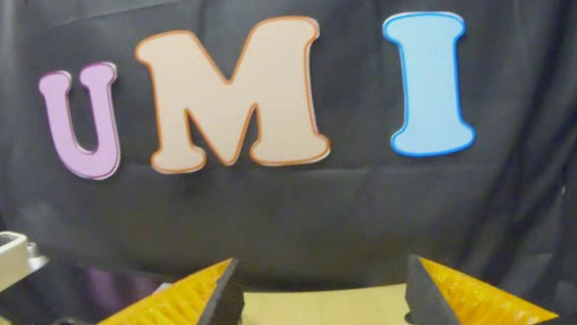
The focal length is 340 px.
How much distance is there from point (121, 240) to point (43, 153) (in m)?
0.347

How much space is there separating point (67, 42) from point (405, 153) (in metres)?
0.851

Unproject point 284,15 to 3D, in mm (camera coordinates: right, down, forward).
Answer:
(-14, -322, 595)

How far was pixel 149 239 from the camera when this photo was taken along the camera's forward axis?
766mm

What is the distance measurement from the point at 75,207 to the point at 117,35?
51.9cm

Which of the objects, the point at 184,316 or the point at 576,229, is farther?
the point at 576,229

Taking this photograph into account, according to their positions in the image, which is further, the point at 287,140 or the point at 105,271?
the point at 105,271

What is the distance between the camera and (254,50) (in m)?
0.616

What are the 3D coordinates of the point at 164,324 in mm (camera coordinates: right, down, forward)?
(-42, 61, 93)

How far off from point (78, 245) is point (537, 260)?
125.4cm

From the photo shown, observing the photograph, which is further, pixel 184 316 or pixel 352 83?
pixel 352 83

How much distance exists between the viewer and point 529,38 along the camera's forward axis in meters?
0.542

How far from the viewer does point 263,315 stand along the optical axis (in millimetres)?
628

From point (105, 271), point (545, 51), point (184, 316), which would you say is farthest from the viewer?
point (105, 271)

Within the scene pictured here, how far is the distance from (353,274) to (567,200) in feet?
1.954

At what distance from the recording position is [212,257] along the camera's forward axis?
75.2cm

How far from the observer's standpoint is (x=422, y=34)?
572 mm

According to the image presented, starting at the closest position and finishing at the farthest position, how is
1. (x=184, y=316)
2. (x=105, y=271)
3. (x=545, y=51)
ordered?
1. (x=184, y=316)
2. (x=545, y=51)
3. (x=105, y=271)

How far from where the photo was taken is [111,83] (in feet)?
2.205

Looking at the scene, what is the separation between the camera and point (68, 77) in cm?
68.4

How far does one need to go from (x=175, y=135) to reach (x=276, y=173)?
231 millimetres

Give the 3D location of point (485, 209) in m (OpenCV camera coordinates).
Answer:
(0.434, 0.131, 0.656)

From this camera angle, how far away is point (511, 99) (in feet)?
1.909
